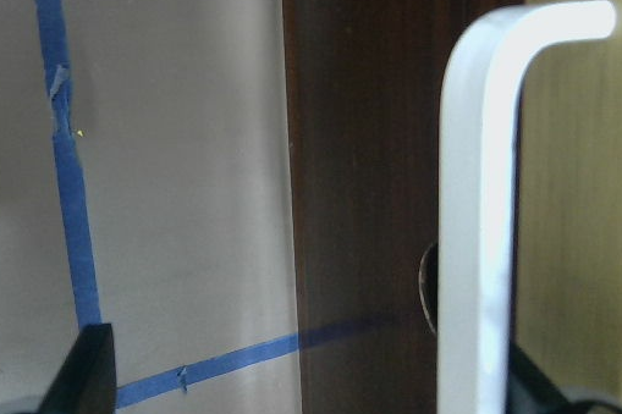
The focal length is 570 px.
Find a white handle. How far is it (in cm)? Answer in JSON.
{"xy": [497, 48], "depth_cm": 12.0}
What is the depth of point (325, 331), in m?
0.26
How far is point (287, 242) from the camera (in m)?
0.28
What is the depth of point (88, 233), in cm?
24.0
